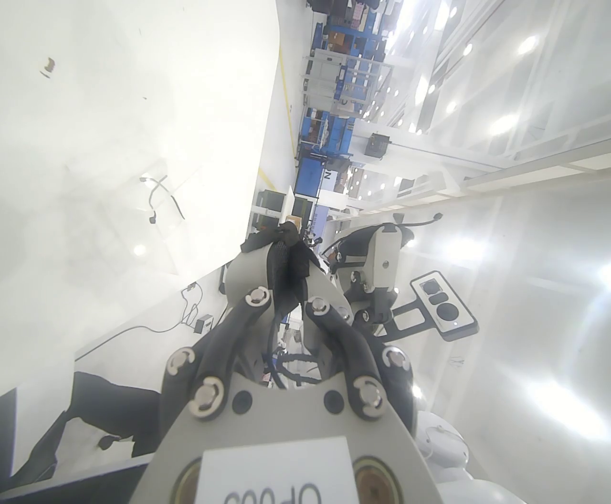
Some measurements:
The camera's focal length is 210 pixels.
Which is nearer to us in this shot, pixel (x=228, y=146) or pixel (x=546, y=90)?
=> pixel (x=228, y=146)
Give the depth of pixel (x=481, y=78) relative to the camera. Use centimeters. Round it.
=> 431 centimeters
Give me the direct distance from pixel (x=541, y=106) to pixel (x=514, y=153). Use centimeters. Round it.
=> 74 centimeters
